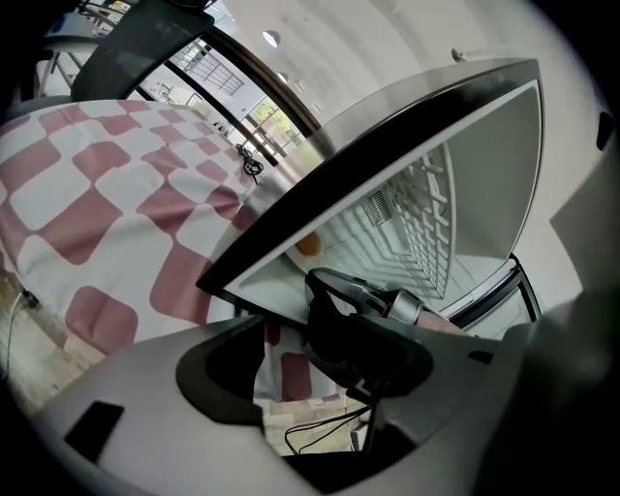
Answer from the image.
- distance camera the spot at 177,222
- Approx. 15.2 centimeters
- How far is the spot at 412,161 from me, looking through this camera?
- Approx. 6.4 centimeters
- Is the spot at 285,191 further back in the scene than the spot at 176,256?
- No
